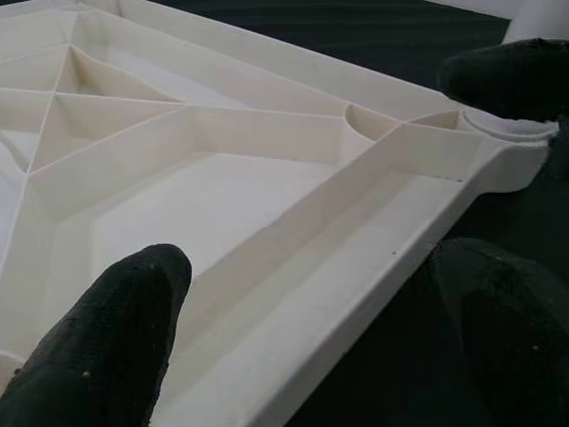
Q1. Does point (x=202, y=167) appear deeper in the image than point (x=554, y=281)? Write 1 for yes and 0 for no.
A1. 1

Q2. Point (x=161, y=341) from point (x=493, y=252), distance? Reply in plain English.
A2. Measured point to point, point (x=161, y=341) and point (x=493, y=252) are 6.9 centimetres apart.

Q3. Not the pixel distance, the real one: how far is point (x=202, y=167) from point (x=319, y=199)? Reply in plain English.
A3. distance from point (x=202, y=167) to point (x=319, y=199) is roughly 8.7 centimetres

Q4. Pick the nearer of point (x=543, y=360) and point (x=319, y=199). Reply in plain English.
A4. Between point (x=319, y=199) and point (x=543, y=360), the nearer to the camera turns out to be point (x=543, y=360).

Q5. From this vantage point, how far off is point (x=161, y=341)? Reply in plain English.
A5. The distance between the lens and point (x=161, y=341) is 8.2 centimetres.

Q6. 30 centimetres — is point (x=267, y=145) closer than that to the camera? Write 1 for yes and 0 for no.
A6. 1

